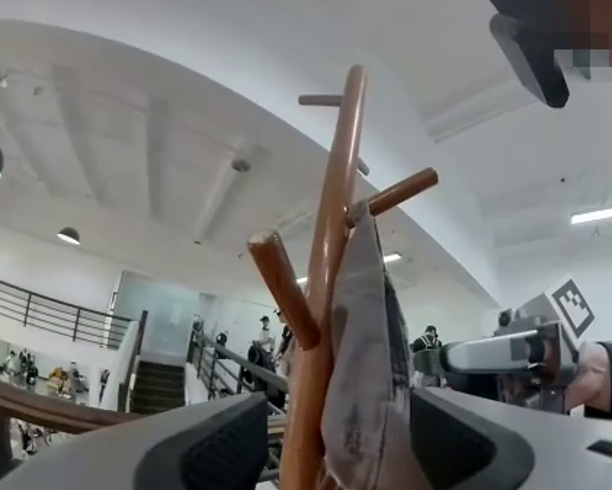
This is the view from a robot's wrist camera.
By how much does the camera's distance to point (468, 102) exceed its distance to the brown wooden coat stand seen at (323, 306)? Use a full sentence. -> Subtracting the depth of the brown wooden coat stand seen at (323, 306) from that of point (468, 102) gives 4.8 feet.
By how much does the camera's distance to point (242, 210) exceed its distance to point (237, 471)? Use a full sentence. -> Subtracting the depth of point (237, 471) from that of point (242, 210) gives 13.5 feet.
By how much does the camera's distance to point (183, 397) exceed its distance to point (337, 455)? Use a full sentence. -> Subtracting the depth of point (337, 455) from that of point (183, 397) gives 12.9 feet.
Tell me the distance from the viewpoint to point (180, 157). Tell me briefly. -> Point (180, 157) is at a depth of 10.4 feet.
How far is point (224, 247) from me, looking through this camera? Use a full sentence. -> Seen from the camera, point (224, 247) lies at a depth of 18.5 feet.
